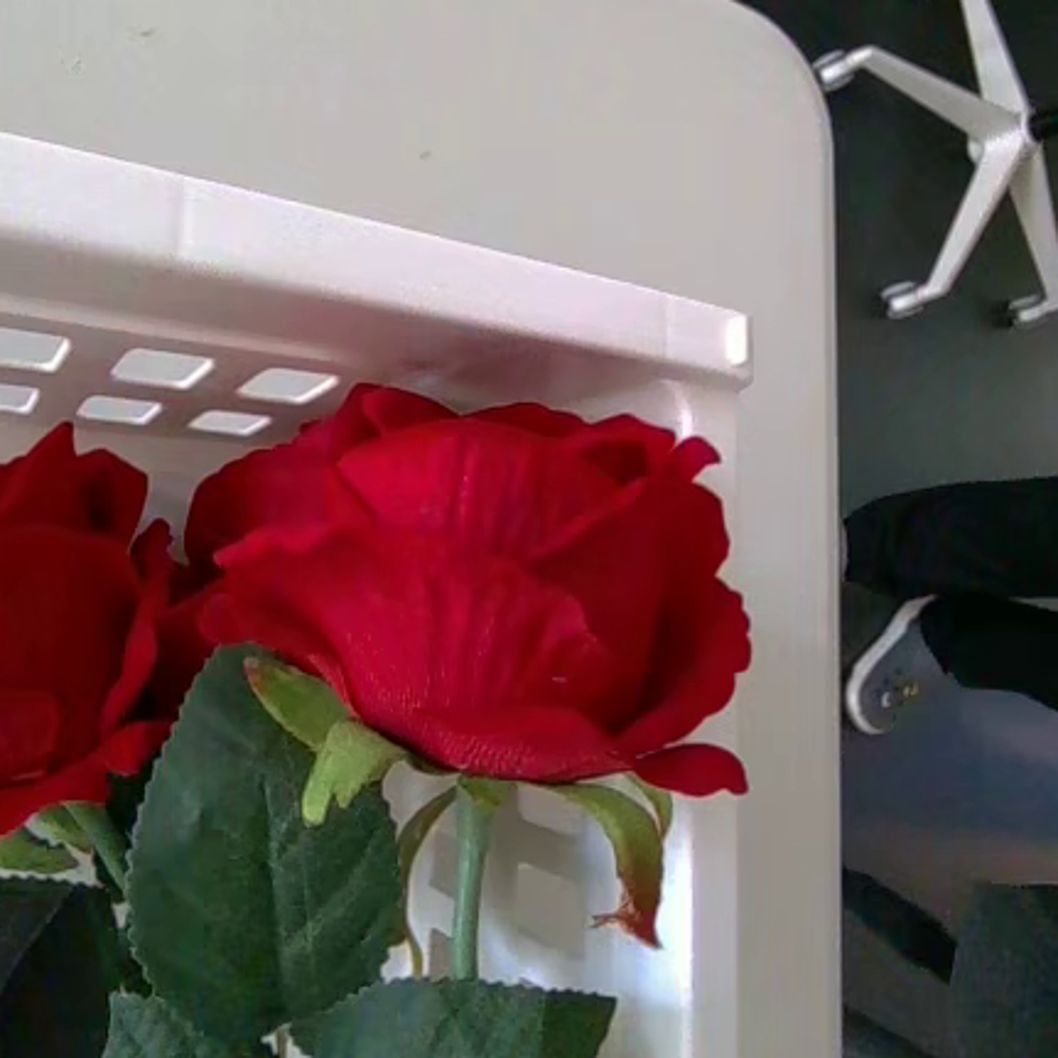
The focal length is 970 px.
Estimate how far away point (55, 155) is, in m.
0.134
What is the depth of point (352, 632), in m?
0.146
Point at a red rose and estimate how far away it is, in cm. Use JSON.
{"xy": [40, 624], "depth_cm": 16.5}
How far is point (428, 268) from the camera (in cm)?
16.5
